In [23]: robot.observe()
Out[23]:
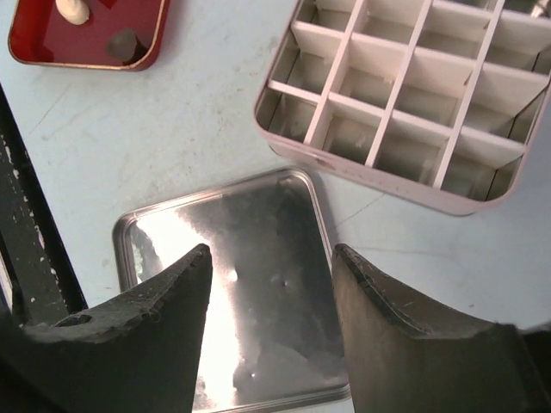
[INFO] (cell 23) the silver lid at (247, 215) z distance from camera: 0.318 m.
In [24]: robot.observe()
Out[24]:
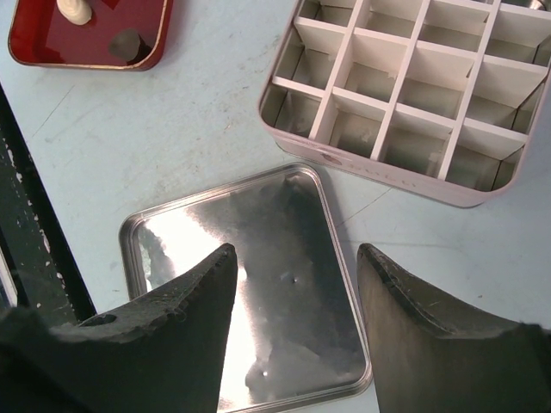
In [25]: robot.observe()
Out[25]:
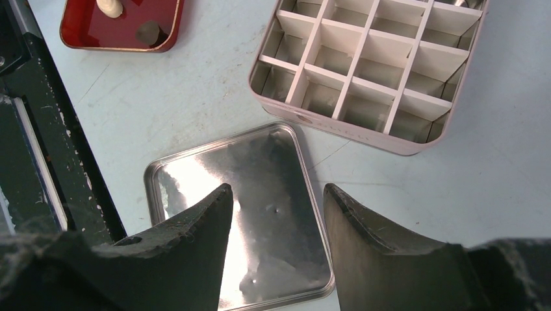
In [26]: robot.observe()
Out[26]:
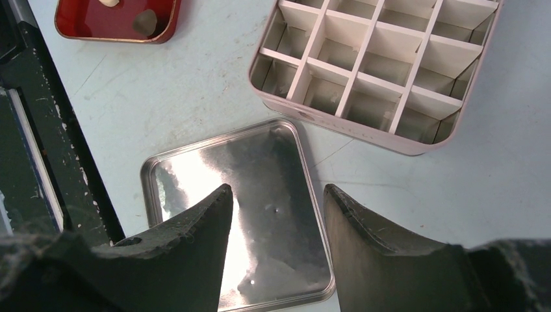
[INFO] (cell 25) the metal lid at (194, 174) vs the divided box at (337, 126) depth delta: 0.070 m.
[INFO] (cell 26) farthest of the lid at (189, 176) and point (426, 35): The lid at (189, 176).
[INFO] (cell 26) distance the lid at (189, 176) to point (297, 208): 0.127 m.
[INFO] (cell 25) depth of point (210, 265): 0.101 m.
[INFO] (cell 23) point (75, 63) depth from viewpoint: 0.376 m.
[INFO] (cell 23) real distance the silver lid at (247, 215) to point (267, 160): 0.051 m.
